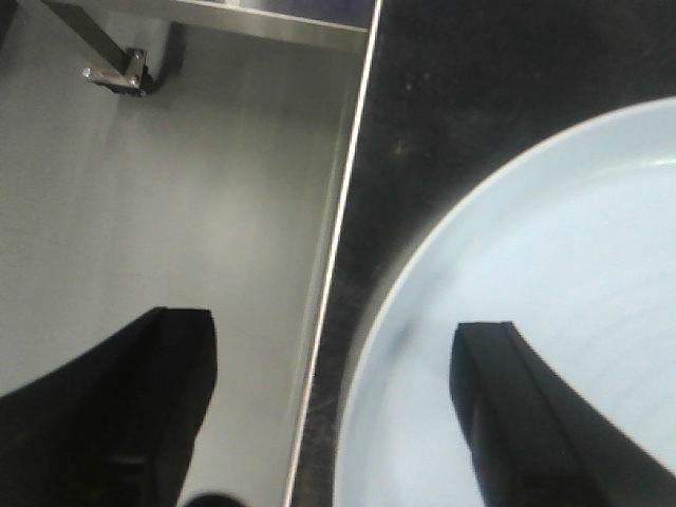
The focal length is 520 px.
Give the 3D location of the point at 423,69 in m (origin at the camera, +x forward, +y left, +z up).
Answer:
(0.176, -0.032, 0.054)

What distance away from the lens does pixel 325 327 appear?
0.530 feet

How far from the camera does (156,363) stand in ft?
0.324

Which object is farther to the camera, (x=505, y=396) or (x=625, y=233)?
(x=625, y=233)

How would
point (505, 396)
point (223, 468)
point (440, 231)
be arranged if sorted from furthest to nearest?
point (223, 468)
point (440, 231)
point (505, 396)

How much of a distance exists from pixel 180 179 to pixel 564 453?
0.888 m

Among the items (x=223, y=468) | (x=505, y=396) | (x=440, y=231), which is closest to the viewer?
(x=505, y=396)

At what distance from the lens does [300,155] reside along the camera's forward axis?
0.910m

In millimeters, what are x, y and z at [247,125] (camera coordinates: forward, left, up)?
(920, 139, 184)

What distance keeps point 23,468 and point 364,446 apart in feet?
0.353

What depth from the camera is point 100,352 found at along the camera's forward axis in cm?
9.7

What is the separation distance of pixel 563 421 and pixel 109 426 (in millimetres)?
72

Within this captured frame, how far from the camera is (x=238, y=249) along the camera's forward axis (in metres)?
0.891

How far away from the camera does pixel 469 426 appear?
0.105 m

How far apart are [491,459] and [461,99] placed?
4.71 inches

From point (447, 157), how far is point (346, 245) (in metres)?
0.044

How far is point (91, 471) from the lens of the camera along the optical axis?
79 mm

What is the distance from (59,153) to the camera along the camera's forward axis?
0.921m

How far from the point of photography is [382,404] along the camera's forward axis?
158 mm

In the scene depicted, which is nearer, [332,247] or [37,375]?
[332,247]

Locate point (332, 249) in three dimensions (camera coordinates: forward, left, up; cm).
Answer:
(16.5, -0.1, -0.6)

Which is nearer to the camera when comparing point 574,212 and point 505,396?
point 505,396

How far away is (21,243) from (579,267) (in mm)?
949
